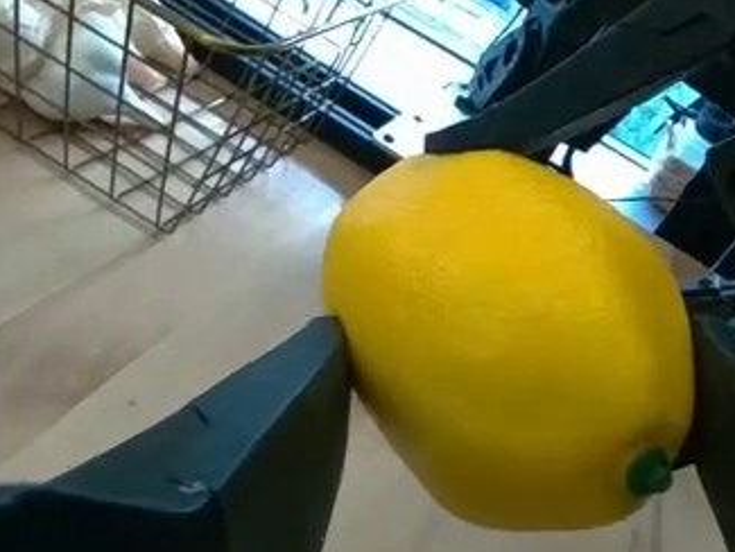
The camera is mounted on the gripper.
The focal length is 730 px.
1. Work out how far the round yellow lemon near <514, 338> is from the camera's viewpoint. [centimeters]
9.2 cm
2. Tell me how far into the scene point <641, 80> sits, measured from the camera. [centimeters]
11.1 cm
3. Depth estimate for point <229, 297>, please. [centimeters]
37.0 cm
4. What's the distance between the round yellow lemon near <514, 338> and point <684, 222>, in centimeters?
73.6 cm
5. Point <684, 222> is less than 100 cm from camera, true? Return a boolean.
true
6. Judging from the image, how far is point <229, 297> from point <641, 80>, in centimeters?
28.4 cm
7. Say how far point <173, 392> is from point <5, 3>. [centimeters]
22.9 cm
